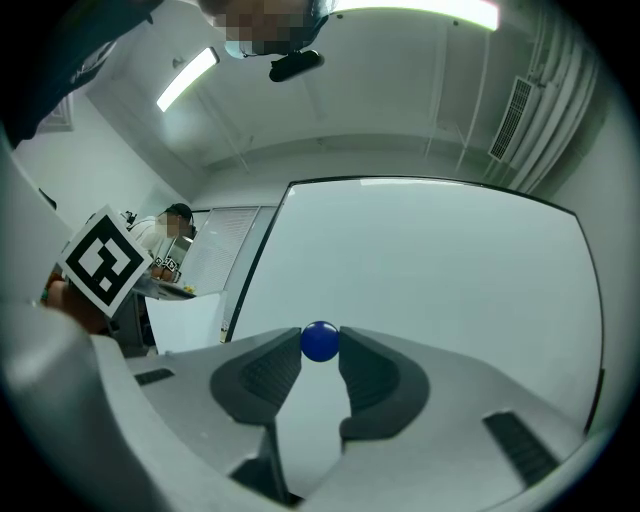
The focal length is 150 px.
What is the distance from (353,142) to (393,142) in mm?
533

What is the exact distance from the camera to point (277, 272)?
374mm

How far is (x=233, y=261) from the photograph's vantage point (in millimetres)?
1655

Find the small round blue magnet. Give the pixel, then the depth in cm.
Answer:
[321,342], 10.2 cm

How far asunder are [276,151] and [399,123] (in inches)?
72.25

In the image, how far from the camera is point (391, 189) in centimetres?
38.3

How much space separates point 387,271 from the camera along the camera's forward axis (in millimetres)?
293

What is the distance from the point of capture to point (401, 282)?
27.3cm

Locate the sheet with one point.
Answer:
(186, 321)

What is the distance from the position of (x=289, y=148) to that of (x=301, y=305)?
98.86 inches

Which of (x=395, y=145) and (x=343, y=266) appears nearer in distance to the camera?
(x=343, y=266)

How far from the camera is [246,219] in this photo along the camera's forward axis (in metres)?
1.89

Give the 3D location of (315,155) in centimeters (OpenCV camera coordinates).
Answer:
(-6.2, -147.5, 203.1)

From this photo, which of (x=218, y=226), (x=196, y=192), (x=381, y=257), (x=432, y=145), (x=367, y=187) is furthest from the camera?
(x=196, y=192)

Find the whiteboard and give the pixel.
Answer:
[430,260]

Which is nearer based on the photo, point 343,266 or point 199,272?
point 343,266

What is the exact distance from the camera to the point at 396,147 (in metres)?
1.65

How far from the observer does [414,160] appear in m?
1.56

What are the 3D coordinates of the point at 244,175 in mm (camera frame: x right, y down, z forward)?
(-1336, -1396, 2353)

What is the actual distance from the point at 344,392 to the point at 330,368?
0.172 ft
